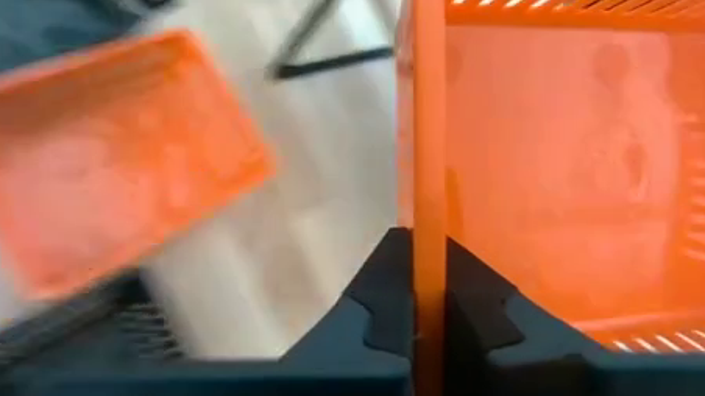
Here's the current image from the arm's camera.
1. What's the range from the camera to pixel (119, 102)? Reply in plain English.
The camera is 34.8 centimetres from pixel (119, 102).
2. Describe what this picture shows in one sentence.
A dark gripper has its fingers on either side of the wall of an orange plastic basket, with another orange basket blurred on the left above a pale surface.
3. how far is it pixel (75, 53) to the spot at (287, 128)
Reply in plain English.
16.5 centimetres
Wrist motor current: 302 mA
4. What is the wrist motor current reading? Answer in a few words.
302 mA
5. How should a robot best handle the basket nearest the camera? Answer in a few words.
Grip its rim firmly, keep it level
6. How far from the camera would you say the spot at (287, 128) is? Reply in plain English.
Roughly 42.7 centimetres from the viewpoint.
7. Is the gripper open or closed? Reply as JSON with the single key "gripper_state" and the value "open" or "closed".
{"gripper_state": "closed"}
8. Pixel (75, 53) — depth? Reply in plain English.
About 34.4 centimetres.
